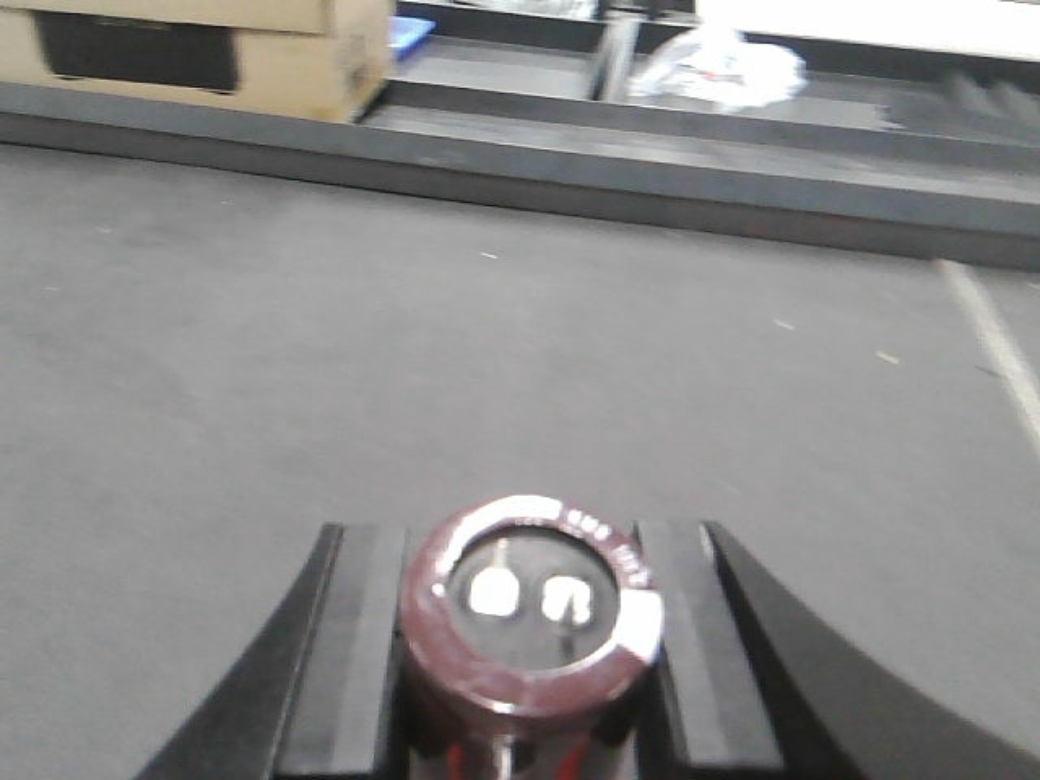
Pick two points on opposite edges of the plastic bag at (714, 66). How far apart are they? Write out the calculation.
Actual size ≈ 29.4 cm
Edges: (652, 55), (804, 82)
Size in the image = √((804 - 652)² + (82 - 55)²) = 154 px
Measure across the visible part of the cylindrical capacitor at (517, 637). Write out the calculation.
Actual size ≈ 2.8 cm
Edges: (403, 637), (658, 637)
Size in the image = 658 - 403 = 255 px
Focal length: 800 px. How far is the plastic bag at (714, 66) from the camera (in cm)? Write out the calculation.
Distance = focal length · actual size / size in the image = 800 · 29.4 / 154 = 152.7 cm
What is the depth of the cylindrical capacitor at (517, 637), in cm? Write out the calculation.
Distance = focal length · actual size / size in the image = 800 · 2.8 / 255 = 8.8 cm
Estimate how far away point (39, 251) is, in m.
0.794
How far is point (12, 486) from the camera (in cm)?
54.9
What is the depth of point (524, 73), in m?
1.644
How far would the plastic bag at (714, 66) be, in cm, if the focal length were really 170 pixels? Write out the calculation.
Distance = focal length · actual size / size in the image = 170 · 29.4 / 154 = 32.5 cm
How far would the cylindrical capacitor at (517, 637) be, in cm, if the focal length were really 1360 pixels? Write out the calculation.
Distance = focal length · actual size / size in the image = 1360 · 2.8 / 255 = 14.9 cm
